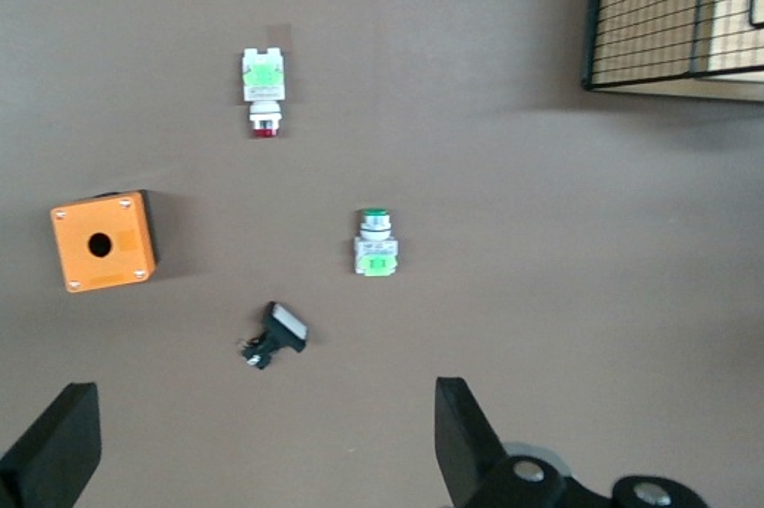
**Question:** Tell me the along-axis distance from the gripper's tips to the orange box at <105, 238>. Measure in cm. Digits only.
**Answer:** 33.9

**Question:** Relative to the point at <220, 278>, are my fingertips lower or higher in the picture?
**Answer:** lower

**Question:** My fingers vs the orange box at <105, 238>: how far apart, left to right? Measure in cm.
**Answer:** left 17.0

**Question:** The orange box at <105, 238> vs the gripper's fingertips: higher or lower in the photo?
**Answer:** higher

